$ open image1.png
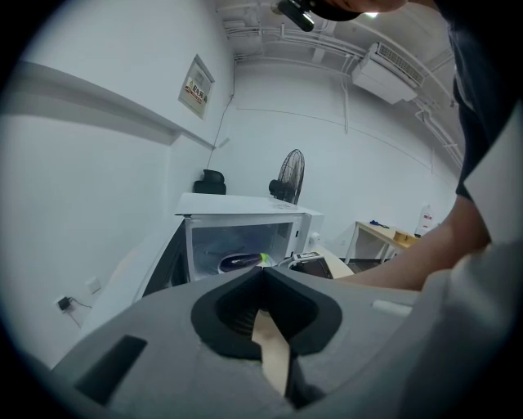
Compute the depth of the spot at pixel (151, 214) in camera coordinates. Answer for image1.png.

Depth: 86.9 centimeters.

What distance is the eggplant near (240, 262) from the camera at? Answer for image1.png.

The depth is 35.0 centimeters.

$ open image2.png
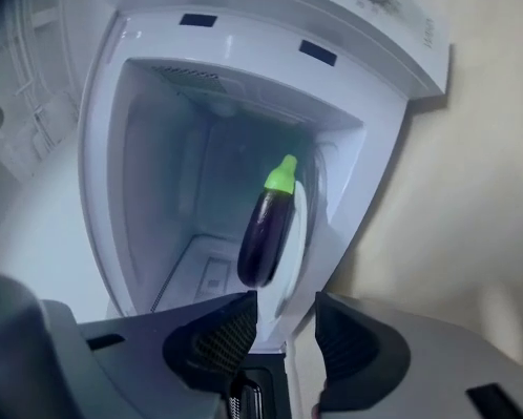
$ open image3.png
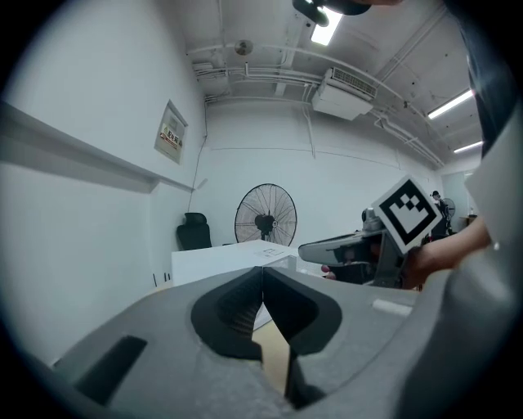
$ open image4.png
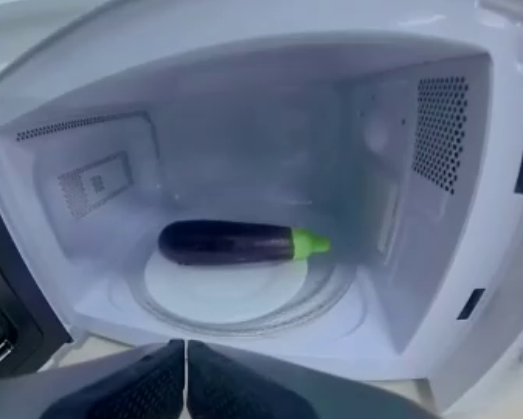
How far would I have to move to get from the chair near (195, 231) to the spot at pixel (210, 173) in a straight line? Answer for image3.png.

~84.6 centimeters

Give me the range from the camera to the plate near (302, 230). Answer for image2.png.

Roughly 12.5 centimeters.

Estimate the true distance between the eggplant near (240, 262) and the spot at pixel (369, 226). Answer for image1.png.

~191.9 centimeters

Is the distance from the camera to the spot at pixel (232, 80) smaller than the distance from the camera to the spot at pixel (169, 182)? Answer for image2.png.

yes

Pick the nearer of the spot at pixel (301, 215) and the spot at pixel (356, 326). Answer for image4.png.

The spot at pixel (356, 326).

